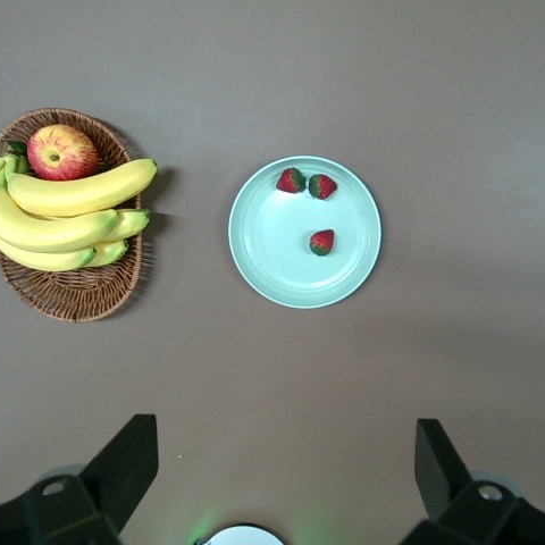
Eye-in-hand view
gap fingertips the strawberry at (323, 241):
412 millimetres
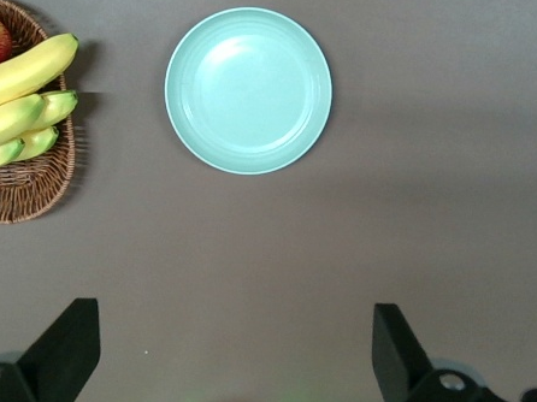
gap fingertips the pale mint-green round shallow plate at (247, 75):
438 millimetres
